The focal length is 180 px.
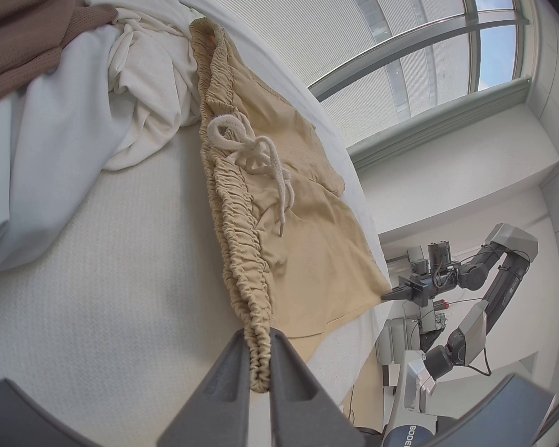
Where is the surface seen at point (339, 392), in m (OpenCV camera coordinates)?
(0.101, 0.252, 0.211)

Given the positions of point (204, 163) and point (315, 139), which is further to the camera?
point (315, 139)

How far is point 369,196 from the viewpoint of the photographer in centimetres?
198.3

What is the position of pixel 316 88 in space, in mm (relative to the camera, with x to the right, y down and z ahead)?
(306, -1037, 1246)

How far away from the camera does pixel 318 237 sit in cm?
26.7

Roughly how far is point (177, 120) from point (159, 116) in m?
0.016

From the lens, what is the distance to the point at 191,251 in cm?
11.4

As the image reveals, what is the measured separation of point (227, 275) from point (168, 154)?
0.351 ft

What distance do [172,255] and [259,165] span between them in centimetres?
9.6

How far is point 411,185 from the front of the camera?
5.729 feet

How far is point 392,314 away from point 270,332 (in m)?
2.844

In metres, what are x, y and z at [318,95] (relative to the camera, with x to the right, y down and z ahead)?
(0.322, -0.973, 1.253)

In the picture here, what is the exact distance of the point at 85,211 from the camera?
2.63 inches

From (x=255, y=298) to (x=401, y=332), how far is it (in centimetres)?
257.4

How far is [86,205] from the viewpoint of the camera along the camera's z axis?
68mm

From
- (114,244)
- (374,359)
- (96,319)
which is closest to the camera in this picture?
(96,319)

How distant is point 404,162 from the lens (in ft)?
5.858

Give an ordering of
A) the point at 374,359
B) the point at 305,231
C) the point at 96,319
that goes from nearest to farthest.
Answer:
1. the point at 96,319
2. the point at 305,231
3. the point at 374,359

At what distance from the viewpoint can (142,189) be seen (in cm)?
10.0

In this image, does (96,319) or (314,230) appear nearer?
(96,319)

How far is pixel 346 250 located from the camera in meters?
0.373

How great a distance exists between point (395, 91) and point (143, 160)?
188.4cm

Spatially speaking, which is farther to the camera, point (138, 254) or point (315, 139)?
point (315, 139)
